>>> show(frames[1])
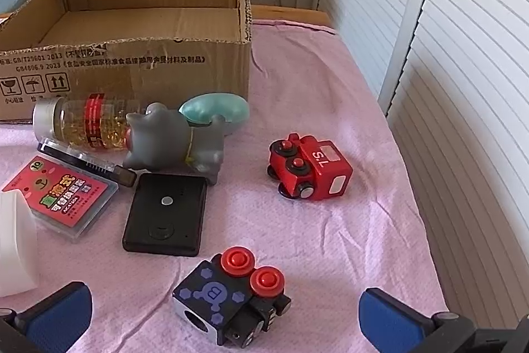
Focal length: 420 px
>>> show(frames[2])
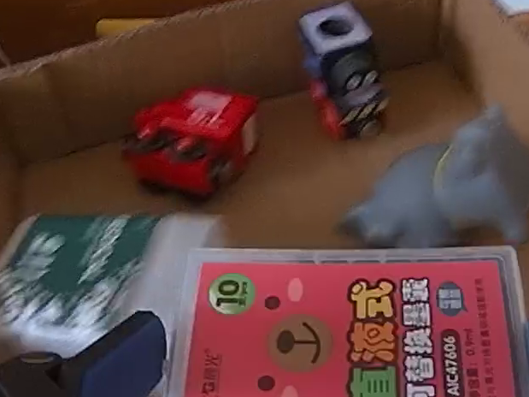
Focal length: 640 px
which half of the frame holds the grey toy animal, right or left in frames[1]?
left

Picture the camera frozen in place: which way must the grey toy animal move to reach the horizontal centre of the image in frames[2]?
left

